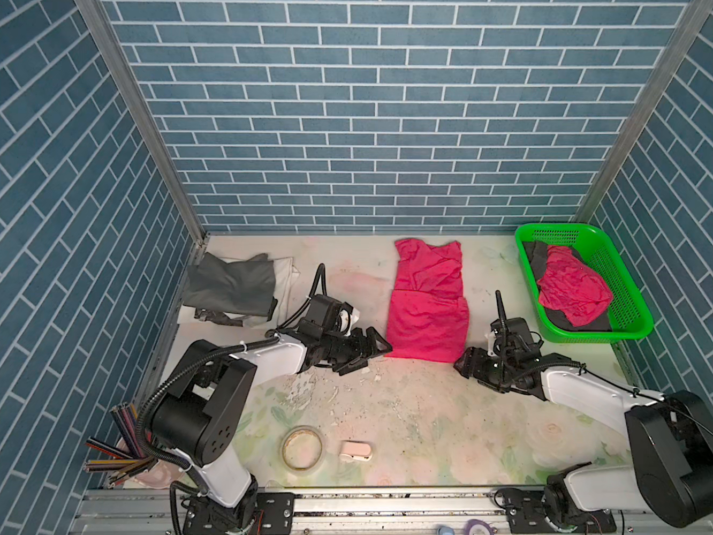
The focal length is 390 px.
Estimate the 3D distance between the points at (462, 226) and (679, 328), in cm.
61.2
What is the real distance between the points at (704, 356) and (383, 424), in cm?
66.9
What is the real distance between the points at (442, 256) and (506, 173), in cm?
29.4
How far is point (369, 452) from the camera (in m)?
0.80
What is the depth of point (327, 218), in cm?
122.6
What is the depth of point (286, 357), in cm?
64.5
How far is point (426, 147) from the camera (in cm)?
103.8
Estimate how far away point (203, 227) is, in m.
1.25
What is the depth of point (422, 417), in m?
0.88
